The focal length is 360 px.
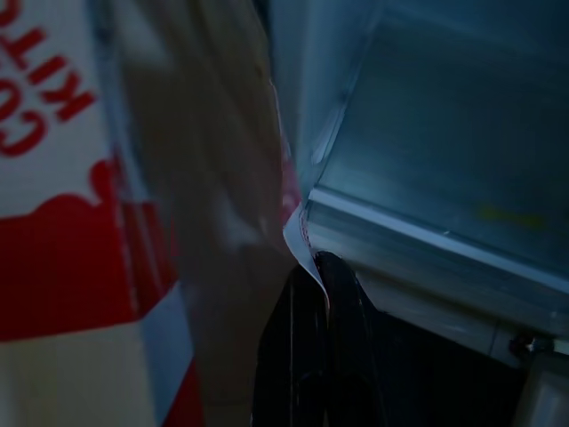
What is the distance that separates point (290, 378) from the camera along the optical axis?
0.063 meters

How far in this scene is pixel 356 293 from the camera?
0.274 ft

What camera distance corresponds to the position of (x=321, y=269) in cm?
8.6

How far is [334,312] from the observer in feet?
0.242
